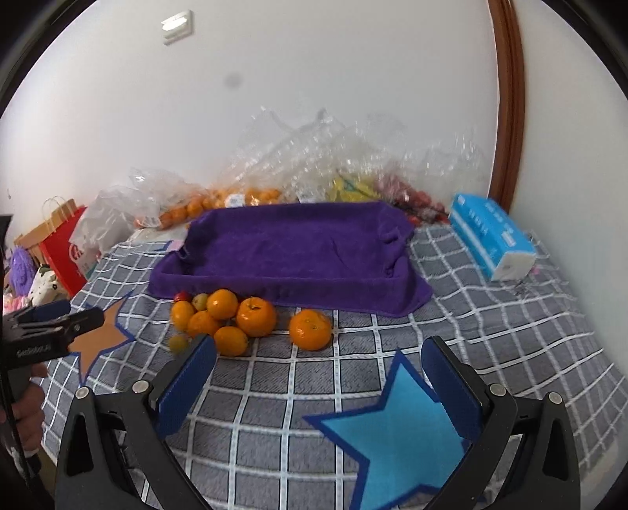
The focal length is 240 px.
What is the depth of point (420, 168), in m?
0.447
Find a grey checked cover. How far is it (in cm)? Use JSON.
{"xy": [245, 447], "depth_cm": 15.1}
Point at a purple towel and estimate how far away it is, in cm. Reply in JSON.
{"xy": [313, 255], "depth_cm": 35.3}
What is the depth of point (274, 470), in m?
0.137
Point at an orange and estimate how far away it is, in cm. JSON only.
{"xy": [256, 317], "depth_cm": 23.6}
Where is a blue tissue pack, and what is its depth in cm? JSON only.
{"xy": [502, 250], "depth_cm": 24.8}
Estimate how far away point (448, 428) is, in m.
0.149
